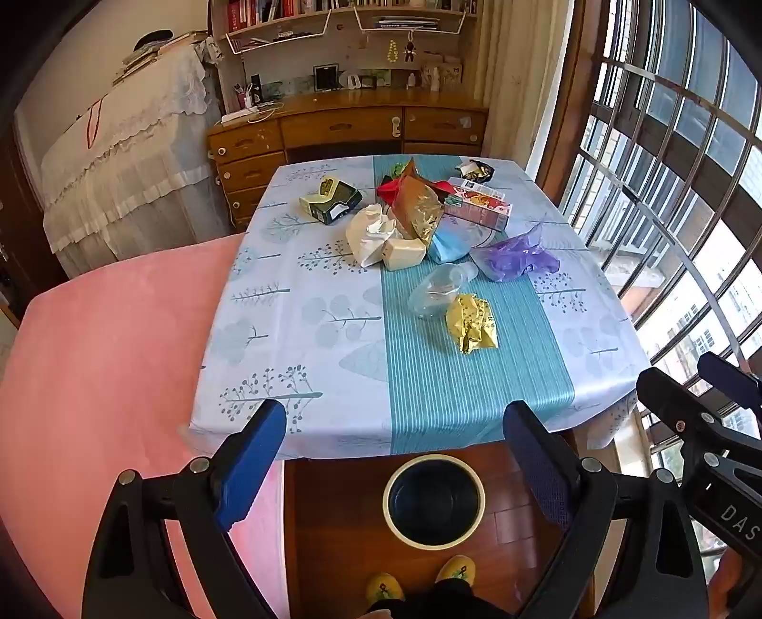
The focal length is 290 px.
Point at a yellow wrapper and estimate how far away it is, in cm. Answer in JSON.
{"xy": [472, 327], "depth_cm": 28.2}
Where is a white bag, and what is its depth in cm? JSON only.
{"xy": [369, 228], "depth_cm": 34.9}
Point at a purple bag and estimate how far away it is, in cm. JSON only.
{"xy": [514, 256], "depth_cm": 34.5}
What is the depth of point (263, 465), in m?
0.090
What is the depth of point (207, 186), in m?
1.098
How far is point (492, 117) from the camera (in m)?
0.901
